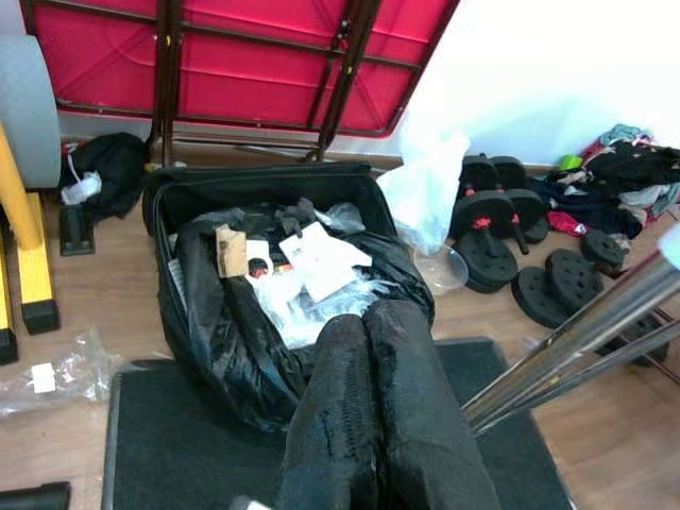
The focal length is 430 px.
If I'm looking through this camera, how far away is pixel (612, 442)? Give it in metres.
1.094m.
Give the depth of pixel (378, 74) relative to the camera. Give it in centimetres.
104.6cm.
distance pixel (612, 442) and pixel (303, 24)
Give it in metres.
1.252m.
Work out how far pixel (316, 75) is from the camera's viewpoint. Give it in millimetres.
985mm.
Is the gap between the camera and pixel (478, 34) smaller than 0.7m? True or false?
False.
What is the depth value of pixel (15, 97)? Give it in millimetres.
670mm.
